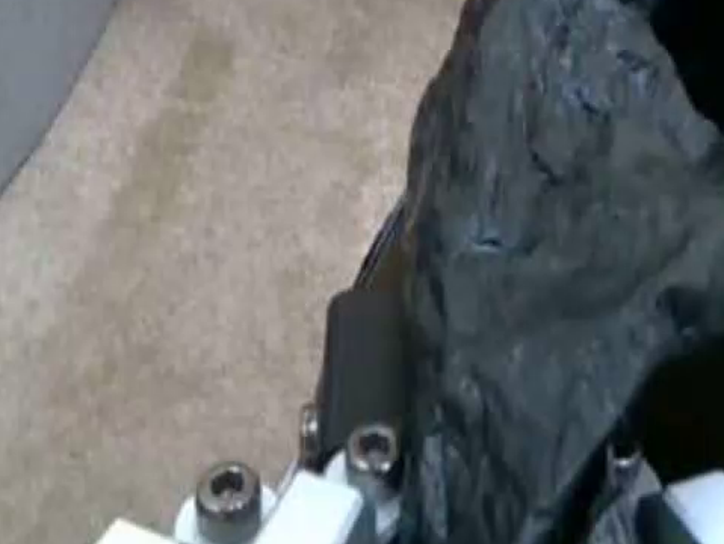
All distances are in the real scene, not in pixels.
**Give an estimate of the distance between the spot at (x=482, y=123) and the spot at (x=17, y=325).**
0.480 m

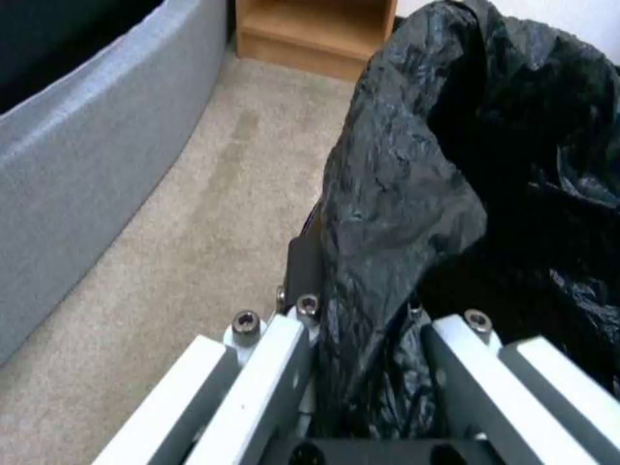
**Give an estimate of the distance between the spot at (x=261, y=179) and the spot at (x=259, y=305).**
0.219 m

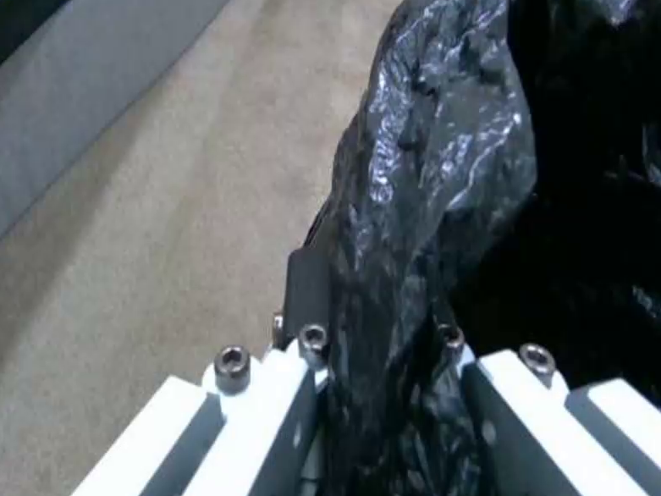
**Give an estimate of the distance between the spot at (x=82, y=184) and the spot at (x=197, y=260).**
0.218 m

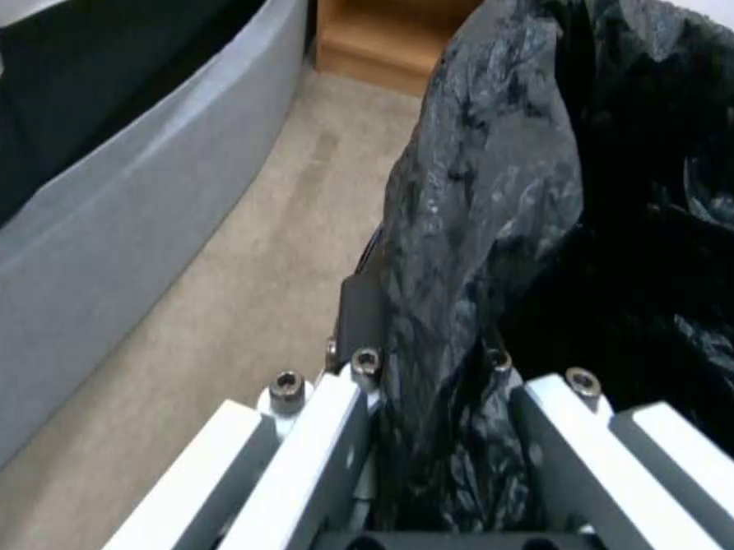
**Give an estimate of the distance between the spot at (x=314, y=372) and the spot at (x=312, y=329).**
0.056 m

